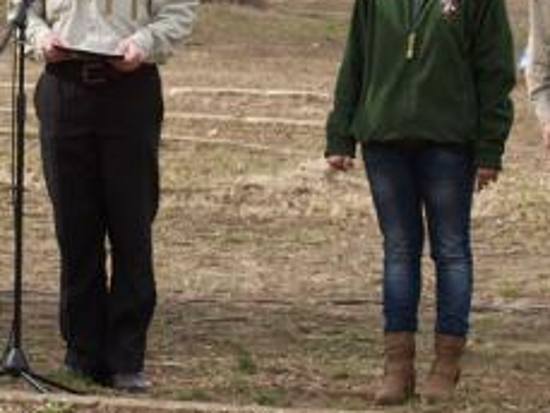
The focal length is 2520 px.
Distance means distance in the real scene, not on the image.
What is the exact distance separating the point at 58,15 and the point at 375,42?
3.65 feet

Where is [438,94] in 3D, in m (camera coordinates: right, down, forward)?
(0.55, -0.38, 8.62)

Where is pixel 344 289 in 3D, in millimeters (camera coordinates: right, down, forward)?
(319, 380, 11660)

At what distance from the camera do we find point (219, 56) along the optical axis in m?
23.6

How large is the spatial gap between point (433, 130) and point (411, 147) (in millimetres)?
144

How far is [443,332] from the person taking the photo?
352 inches

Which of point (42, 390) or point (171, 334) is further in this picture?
point (171, 334)

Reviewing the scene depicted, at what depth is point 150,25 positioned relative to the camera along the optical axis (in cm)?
877

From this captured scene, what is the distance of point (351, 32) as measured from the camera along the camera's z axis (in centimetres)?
888

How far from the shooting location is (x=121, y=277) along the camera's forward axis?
905 cm

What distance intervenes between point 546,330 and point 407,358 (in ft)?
5.91

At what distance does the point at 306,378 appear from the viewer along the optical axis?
30.8 ft

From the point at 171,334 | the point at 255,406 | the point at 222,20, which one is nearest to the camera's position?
the point at 255,406

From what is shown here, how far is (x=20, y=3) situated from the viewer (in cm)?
877

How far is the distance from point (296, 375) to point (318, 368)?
0.58 ft

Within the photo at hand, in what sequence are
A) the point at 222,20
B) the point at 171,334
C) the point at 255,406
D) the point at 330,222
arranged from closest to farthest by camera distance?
the point at 255,406, the point at 171,334, the point at 330,222, the point at 222,20

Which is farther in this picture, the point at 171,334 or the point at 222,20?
the point at 222,20

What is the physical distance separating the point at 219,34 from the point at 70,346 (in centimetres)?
1709

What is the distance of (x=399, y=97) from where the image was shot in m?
8.65

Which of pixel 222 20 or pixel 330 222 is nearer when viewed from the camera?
pixel 330 222

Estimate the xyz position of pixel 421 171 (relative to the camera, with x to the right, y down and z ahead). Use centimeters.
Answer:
(51, -12, 877)

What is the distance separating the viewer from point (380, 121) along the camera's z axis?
341 inches

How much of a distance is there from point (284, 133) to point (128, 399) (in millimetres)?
9109
